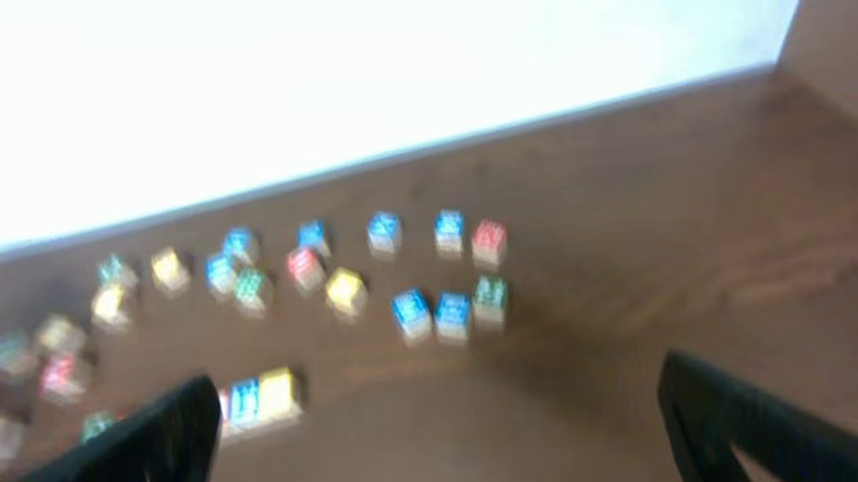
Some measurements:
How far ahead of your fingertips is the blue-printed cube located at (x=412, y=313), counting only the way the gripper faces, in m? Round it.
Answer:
0.29m along the approach axis.
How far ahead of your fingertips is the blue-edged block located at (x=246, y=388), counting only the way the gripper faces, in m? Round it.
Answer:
0.24m along the approach axis.
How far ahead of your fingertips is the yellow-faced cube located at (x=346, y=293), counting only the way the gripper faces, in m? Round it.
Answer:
0.33m along the approach axis.
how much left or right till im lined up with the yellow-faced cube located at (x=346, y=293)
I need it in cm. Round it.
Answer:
Close to 9cm to the left.
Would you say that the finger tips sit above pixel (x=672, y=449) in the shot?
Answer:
Yes.
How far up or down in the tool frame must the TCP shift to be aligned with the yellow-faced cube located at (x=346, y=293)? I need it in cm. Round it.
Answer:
You'd move 17cm down.
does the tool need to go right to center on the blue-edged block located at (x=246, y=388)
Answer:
No
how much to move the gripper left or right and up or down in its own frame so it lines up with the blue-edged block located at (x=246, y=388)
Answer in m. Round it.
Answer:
You'd move 0.17m to the left and 0.23m down.
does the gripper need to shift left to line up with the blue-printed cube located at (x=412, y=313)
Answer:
Yes
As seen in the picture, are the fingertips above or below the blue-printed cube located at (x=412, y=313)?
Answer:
The fingertips appear below the blue-printed cube located at (x=412, y=313) in the picture.
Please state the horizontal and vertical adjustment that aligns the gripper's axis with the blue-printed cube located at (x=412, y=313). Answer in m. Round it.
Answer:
Move 0.01m to the left and 0.18m down.
